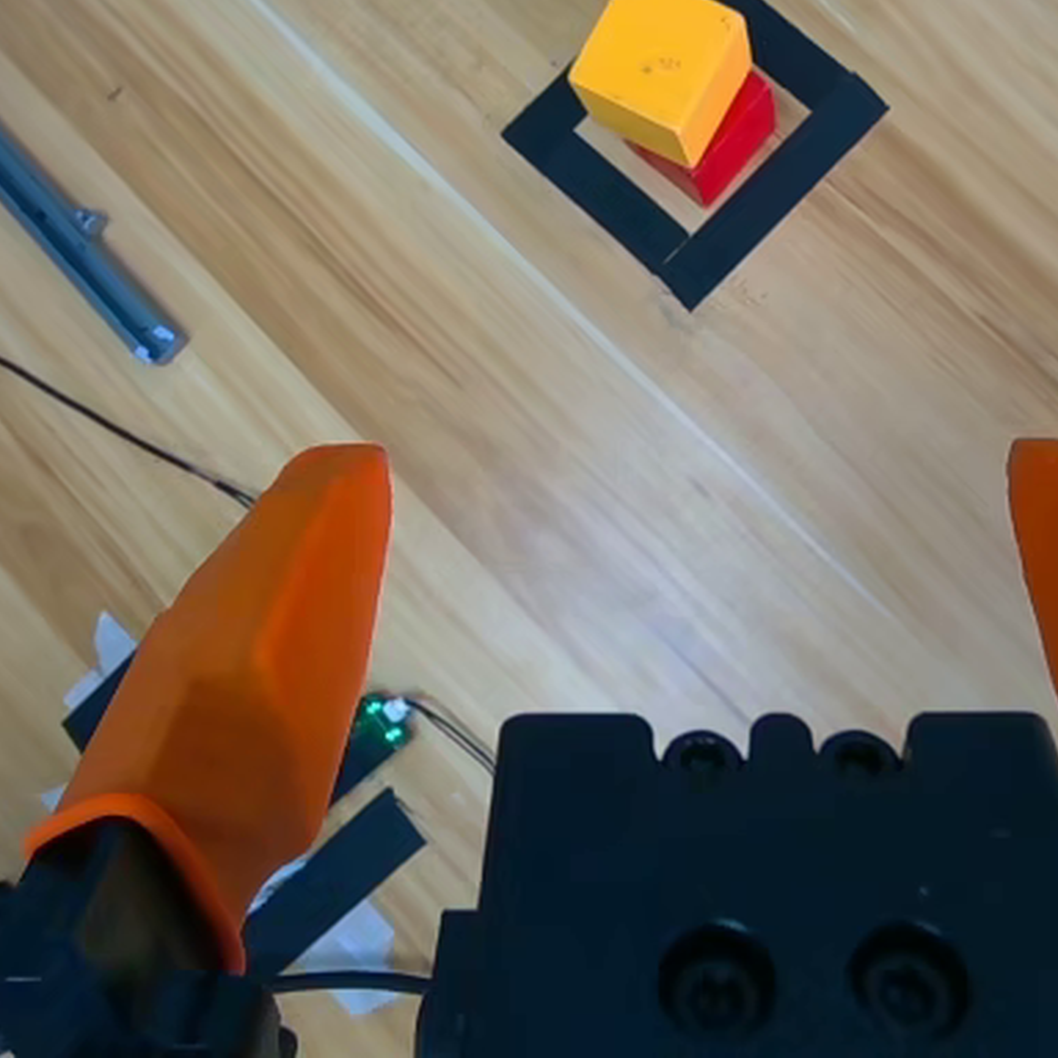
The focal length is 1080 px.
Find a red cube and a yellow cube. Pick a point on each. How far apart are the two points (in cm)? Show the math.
Red cube: at (748, 128), depth: about 36.7 cm
Yellow cube: at (662, 67), depth: about 31.8 cm
Difference across the image: about 3.0 cm
Depth difference = 36.7 - 31.8 = 4.9 cm
Straight-line distance = sqrt(difference across the image^2 + depth difference^2) = sqrt(3.0^2 + 4.9^2) = 5.7 cm
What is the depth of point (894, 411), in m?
0.38
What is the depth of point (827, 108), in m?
0.39
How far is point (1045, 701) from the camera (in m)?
0.36
